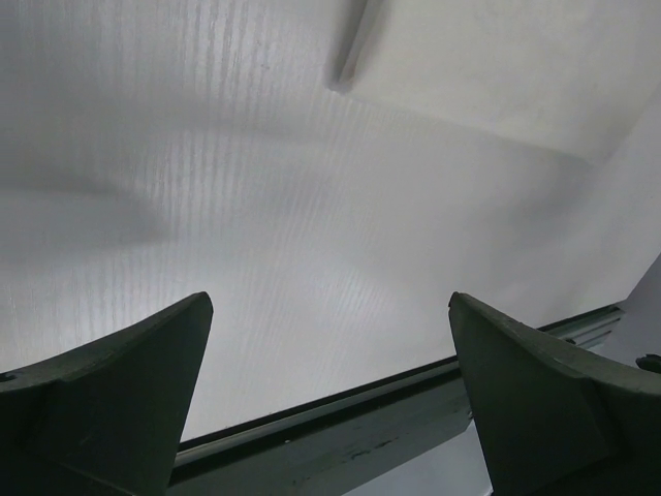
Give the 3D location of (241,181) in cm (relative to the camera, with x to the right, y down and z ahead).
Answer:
(-3.5, -3.2, 16.9)

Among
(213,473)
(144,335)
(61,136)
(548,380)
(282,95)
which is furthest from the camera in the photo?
(213,473)

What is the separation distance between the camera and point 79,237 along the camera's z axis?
5.79 inches

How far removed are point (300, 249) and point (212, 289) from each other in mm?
47

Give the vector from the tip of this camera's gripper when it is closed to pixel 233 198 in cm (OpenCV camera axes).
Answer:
(-3.7, -4.2, 2.2)

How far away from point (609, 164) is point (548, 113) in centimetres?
13.9

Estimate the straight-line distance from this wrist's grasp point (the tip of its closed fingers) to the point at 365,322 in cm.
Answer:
13.2

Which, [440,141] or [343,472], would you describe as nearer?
[440,141]

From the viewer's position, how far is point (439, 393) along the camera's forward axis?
1.385ft

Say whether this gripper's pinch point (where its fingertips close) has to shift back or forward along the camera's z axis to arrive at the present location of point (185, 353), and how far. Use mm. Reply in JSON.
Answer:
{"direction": "back", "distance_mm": 24}

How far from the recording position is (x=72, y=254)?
14.9 cm

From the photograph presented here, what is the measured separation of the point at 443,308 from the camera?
0.32 m

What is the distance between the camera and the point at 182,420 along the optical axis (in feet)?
0.41

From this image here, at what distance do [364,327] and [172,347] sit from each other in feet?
0.58

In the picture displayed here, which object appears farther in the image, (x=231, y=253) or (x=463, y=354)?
(x=231, y=253)

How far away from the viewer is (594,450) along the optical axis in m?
0.07

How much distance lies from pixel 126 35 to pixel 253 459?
275mm

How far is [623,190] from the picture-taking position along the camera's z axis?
1.256ft

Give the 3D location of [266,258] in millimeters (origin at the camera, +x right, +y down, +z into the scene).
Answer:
(-28, 0, 199)

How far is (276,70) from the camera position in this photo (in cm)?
15.1

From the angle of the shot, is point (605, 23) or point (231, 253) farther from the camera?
point (605, 23)

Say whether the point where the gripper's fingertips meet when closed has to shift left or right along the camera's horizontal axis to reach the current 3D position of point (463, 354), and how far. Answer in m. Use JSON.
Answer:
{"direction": "right", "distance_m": 0.048}

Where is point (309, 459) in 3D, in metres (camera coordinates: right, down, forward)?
(-0.013, 0.169, 0.343)

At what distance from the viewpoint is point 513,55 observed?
0.660ft

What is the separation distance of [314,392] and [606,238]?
1.202 ft

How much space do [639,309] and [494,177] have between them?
2.156 feet

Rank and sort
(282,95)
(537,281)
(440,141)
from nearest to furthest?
1. (282,95)
2. (440,141)
3. (537,281)
